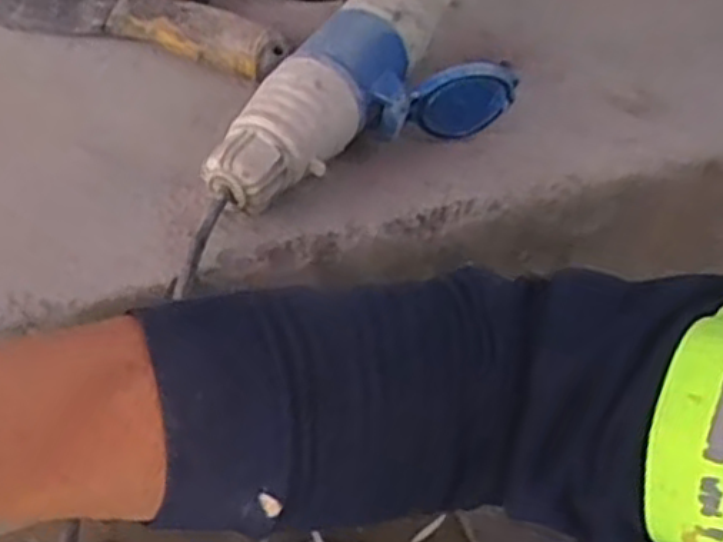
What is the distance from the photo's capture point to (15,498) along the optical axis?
23.3 centimetres

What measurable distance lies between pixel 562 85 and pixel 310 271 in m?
0.22

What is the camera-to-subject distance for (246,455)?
257 mm

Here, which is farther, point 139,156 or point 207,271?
point 139,156

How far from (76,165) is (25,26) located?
126 mm

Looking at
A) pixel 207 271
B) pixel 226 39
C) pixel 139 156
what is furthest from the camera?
pixel 226 39

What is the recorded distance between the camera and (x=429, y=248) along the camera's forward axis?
0.45m

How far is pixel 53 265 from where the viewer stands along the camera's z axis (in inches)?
15.04

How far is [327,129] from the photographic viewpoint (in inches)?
16.78

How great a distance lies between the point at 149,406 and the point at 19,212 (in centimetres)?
19.2

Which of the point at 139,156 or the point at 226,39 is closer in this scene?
the point at 139,156

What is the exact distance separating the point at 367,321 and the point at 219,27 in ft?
0.89

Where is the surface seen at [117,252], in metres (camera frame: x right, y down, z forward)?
(-0.106, -0.008, 0.391)

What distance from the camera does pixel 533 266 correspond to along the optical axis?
0.50m

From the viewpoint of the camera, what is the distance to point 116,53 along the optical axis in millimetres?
505

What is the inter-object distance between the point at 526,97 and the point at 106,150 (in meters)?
0.23

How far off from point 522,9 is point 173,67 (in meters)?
0.23

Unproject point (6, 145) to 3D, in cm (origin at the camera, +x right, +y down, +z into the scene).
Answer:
(-17.3, -6.1, 43.9)

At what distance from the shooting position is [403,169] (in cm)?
46.8

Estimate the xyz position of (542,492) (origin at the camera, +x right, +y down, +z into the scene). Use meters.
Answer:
(0.055, 0.069, 0.287)

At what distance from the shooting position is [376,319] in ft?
0.93

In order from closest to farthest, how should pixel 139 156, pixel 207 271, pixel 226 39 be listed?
pixel 207 271 → pixel 139 156 → pixel 226 39
